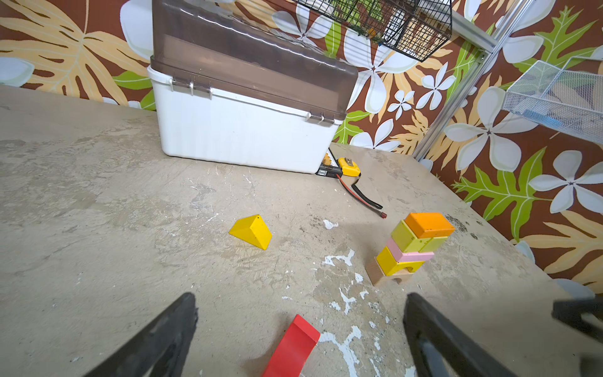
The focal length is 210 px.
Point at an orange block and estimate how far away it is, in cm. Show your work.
Position in the image: (427, 225)
Opposite edges: (429, 212), (430, 237)
Size in pixels = sqrt((430 - 429)**2 + (237 - 212)**2) = 25 px
Physical size ~ 3.3 cm
Distance = focal length * physical size / size in pixels = 210 * 3.3 / 25 = 27.7 cm
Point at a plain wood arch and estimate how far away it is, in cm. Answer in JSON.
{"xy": [380, 277], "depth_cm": 30.4}
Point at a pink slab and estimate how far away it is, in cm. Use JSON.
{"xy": [415, 255], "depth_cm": 28.3}
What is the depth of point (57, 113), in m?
0.370
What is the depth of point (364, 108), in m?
0.692
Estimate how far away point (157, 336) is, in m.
0.070
